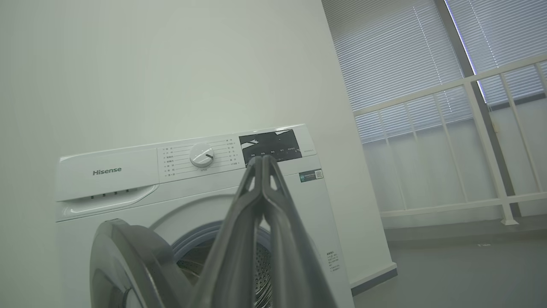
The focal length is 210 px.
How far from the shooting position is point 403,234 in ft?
5.832

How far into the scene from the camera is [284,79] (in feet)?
4.016

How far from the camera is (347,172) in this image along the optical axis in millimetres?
1253

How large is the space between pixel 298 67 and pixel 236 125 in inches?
20.63

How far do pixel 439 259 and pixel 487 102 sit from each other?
1208 millimetres

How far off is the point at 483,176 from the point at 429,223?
544 millimetres

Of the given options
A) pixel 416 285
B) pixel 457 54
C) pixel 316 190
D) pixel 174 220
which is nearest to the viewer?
pixel 174 220

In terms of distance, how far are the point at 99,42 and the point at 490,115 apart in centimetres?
257.6

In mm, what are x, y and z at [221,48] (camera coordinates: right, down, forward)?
(-277, -552, 1158)

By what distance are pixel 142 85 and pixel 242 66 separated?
0.525 meters

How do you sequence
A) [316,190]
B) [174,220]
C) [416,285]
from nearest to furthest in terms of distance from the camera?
[174,220], [316,190], [416,285]

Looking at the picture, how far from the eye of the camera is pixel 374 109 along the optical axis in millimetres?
1865

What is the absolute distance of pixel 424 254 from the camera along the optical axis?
54.79 inches

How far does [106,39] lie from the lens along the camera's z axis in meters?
1.030

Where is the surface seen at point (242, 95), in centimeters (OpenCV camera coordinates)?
(-15.8, -28.7, 114.4)

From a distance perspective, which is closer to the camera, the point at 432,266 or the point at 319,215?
the point at 319,215

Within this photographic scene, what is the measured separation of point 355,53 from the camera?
1891mm

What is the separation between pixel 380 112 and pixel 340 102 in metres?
0.785

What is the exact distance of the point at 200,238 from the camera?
469mm

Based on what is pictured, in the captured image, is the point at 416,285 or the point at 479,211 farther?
the point at 479,211

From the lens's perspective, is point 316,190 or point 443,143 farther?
point 443,143

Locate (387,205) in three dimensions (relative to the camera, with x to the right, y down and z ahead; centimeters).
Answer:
(105.9, 51.6, 187.7)

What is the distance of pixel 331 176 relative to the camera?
1.223 m
